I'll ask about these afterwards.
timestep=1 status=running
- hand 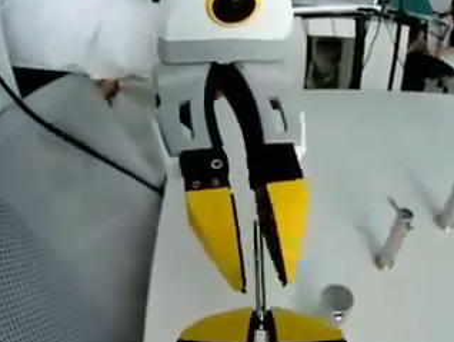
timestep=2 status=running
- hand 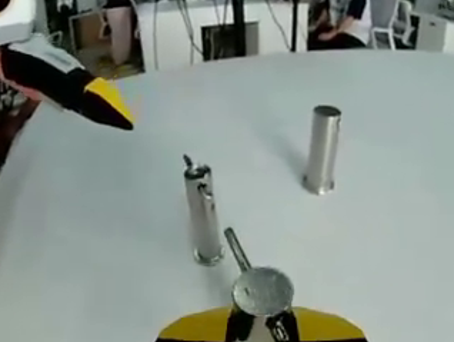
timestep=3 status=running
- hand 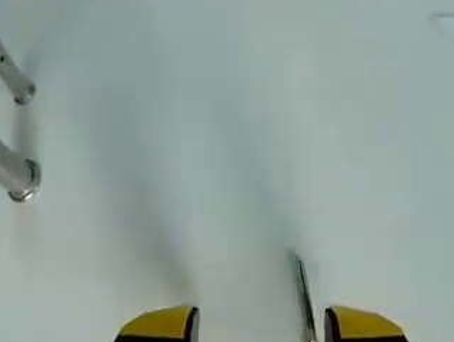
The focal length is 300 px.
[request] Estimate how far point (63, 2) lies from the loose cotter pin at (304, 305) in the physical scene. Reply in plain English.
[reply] The distance is about 31.9 centimetres.
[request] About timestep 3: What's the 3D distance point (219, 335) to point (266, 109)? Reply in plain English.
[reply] Close to 12.1 centimetres.
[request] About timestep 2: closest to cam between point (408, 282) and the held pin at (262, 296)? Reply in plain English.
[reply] The held pin at (262, 296) is in front.
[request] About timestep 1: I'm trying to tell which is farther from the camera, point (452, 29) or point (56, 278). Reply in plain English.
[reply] Point (452, 29) is further away.
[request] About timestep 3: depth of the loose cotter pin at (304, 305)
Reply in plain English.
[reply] Estimated at 12.5 centimetres.
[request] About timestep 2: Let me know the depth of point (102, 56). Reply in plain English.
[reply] Maybe 385.6 centimetres.
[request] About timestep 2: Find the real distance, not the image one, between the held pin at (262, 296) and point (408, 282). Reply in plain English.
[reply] Straight line: 11.8 centimetres.
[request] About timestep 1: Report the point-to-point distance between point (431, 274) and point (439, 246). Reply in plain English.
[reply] Roughly 3.9 centimetres in a straight line.
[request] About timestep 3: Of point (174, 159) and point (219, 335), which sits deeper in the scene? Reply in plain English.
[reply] Point (174, 159) is farther.
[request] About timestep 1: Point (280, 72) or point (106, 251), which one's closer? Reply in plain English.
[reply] It looks like point (280, 72) is nearer.
